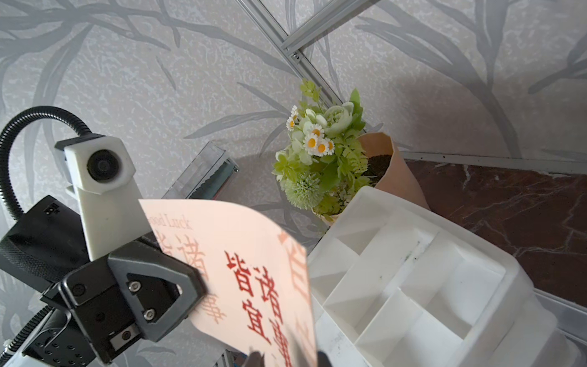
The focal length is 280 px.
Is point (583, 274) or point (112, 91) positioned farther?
point (112, 91)

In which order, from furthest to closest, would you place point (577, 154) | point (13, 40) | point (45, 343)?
point (13, 40) → point (577, 154) → point (45, 343)

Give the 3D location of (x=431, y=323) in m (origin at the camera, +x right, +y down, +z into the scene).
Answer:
(0.123, 0.118, 0.248)

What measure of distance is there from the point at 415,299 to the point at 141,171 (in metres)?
0.647

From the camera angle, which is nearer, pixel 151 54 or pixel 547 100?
pixel 547 100

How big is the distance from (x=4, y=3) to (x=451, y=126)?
35.99 inches

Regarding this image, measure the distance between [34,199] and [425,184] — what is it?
2.869ft

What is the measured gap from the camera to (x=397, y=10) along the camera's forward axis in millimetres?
486

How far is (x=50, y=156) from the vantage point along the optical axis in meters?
0.605

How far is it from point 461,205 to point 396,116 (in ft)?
0.849

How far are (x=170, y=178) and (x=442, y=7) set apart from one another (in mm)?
631

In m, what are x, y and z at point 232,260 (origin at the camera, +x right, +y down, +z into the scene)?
(-0.027, 0.032, 0.121)

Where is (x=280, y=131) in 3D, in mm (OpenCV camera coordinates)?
(-38, -133, 795)

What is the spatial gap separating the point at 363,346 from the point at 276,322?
17.8 cm

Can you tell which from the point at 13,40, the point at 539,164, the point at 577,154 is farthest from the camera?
the point at 13,40

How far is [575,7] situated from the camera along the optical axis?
338 mm

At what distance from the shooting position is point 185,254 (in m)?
0.154

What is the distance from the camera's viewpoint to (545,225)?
43.0cm

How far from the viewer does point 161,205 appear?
145 mm

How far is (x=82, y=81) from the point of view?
1.981 feet

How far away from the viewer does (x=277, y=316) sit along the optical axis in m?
0.101

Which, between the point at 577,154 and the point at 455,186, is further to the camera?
the point at 455,186

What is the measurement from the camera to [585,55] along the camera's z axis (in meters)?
0.365
